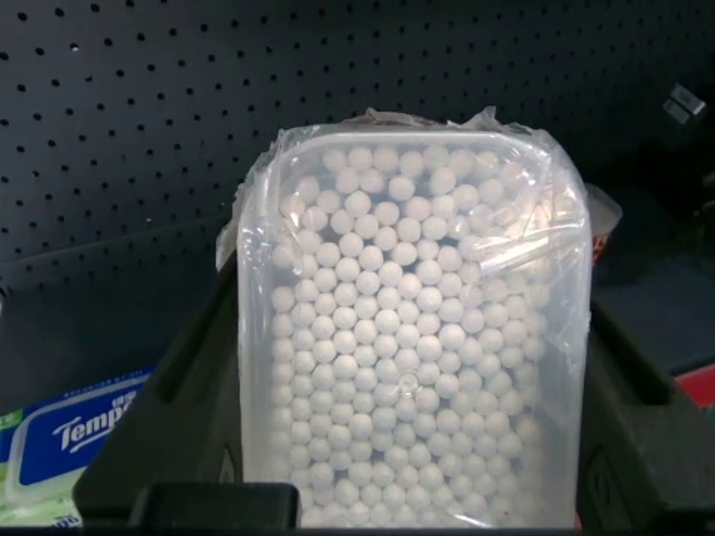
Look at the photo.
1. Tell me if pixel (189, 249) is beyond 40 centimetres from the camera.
yes
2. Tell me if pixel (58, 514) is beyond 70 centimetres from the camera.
no
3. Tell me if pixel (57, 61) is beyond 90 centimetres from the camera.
no
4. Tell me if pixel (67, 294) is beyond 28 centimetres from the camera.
yes
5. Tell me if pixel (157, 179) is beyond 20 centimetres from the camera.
yes
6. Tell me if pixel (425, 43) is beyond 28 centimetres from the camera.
yes
